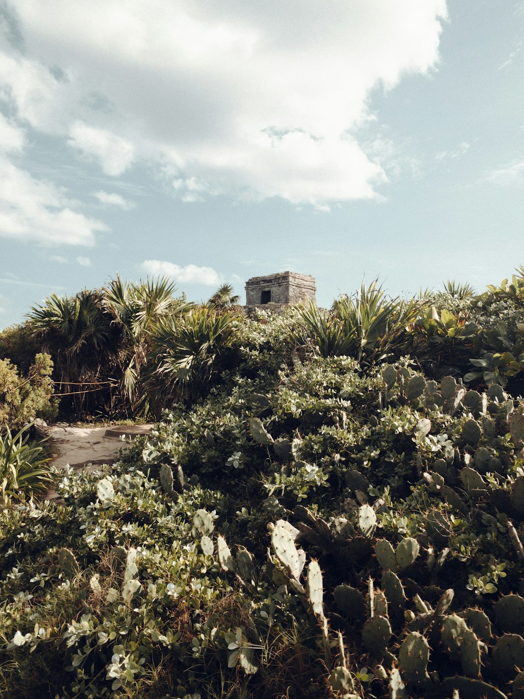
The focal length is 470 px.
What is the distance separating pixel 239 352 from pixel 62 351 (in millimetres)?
5401

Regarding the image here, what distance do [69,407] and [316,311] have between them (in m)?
6.75

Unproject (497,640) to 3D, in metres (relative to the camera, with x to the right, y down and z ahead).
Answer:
(1.45, 1.79, 2.88)

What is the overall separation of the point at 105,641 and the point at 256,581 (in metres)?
1.12

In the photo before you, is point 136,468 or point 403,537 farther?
point 136,468

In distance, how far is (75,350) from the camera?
412 inches

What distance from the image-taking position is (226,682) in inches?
120

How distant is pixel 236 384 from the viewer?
7.08m

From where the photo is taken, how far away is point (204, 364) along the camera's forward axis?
750cm

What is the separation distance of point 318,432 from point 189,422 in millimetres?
1791

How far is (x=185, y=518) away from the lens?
4.59m

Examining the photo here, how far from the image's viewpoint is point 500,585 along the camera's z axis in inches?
131

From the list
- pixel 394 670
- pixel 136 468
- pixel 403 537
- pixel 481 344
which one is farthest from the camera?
pixel 481 344

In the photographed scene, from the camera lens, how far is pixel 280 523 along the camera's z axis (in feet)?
11.7

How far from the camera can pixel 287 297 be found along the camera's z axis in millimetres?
28780

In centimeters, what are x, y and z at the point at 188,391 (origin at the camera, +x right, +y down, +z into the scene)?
(-116, 67, 742)

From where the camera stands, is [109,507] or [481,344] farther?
[481,344]

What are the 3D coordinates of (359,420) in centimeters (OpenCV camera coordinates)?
(110, 80, 527)

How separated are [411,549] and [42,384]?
782 cm

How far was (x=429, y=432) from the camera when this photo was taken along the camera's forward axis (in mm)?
4865

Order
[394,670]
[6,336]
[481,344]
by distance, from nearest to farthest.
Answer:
[394,670], [481,344], [6,336]

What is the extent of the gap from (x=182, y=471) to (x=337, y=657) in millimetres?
2692

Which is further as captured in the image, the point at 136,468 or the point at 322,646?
the point at 136,468
